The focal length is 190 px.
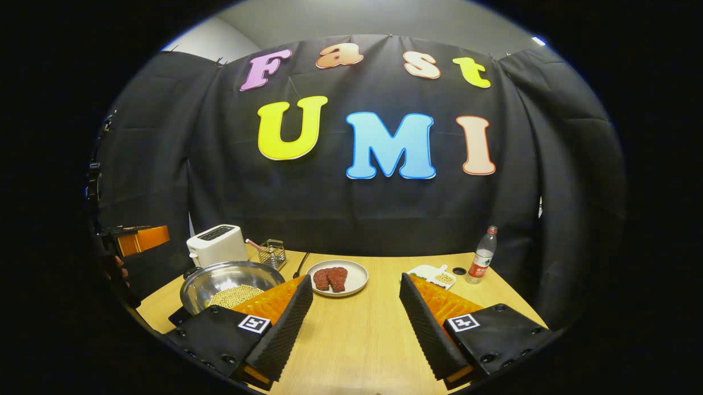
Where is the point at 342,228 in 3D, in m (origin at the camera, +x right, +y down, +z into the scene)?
(-0.036, 0.142, 0.733)

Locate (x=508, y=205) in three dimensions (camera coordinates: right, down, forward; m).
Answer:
(0.735, 0.036, 0.618)

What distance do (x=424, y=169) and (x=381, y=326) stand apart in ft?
2.044

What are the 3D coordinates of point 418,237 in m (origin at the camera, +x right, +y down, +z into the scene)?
(0.278, 0.187, 0.706)

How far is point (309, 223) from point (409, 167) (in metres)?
0.480

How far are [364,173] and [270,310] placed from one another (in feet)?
2.119

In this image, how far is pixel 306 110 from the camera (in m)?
0.673

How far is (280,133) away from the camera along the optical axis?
0.703m

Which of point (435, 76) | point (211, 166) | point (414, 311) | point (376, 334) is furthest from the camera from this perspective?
point (211, 166)

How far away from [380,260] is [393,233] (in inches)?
5.53

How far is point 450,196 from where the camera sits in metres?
0.669

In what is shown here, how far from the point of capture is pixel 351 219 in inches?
28.51

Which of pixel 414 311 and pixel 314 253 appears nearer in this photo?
pixel 414 311

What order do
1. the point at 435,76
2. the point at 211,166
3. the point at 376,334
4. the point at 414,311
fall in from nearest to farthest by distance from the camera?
the point at 414,311 < the point at 376,334 < the point at 435,76 < the point at 211,166

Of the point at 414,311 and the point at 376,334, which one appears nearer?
the point at 414,311

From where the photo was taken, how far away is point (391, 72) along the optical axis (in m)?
0.621

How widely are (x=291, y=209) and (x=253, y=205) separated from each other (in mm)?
200

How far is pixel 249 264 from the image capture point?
1.279ft

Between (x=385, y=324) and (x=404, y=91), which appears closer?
(x=385, y=324)

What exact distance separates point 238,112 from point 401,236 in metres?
0.989

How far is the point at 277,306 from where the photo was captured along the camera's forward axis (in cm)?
8.7

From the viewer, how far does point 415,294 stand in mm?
100

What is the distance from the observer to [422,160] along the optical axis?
2.172ft
